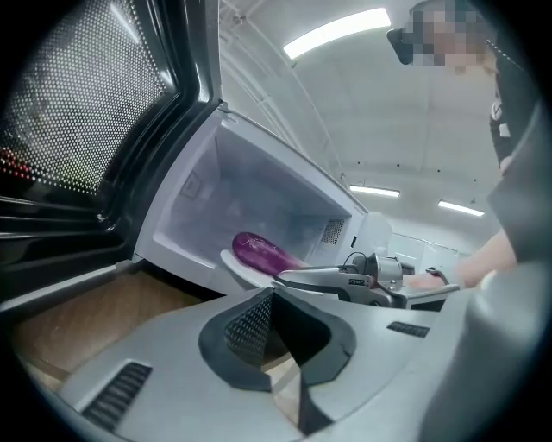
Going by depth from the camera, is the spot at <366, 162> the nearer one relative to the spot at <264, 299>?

Nope

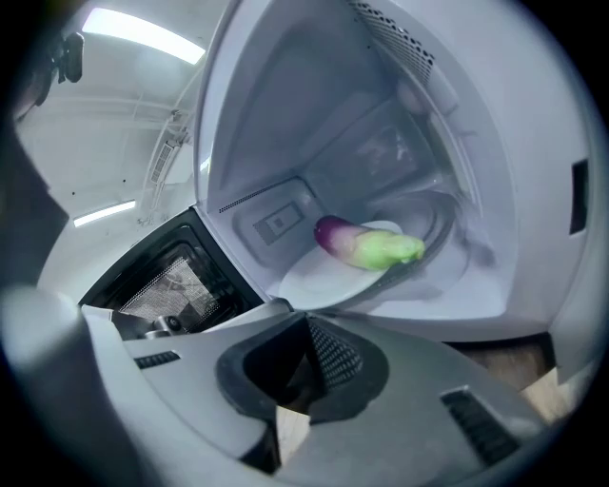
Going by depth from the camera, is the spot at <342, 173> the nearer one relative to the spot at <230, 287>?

Nope

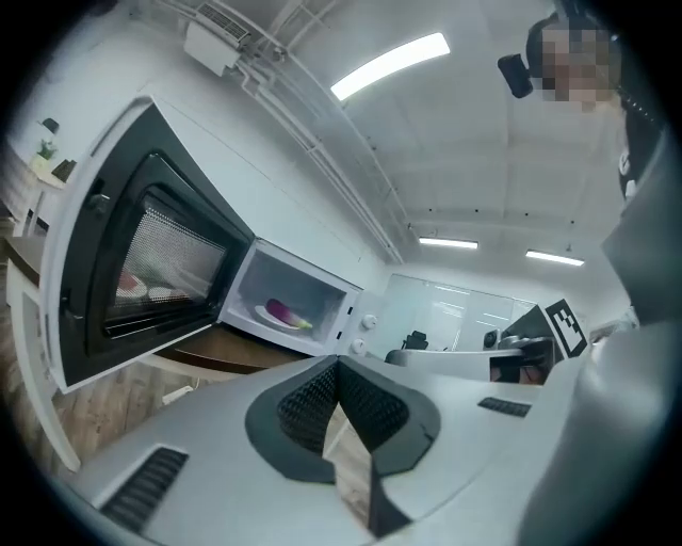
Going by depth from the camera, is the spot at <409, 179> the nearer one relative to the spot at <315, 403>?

Nope

